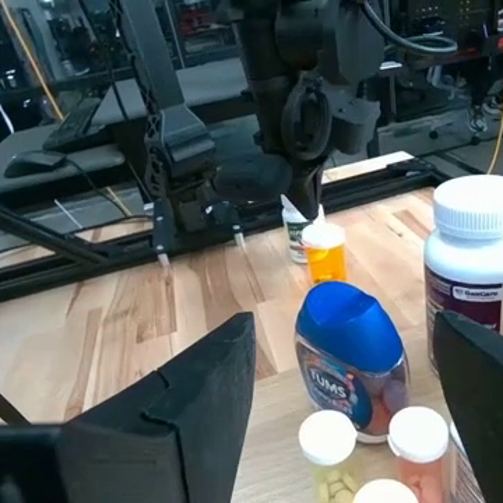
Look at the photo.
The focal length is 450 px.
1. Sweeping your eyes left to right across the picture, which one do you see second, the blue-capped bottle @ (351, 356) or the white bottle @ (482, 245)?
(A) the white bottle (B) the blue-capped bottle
A
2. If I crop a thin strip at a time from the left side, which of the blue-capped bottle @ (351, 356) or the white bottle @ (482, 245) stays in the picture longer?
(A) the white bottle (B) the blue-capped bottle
A
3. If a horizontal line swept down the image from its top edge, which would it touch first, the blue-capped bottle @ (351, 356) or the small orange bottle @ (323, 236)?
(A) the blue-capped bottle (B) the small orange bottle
B
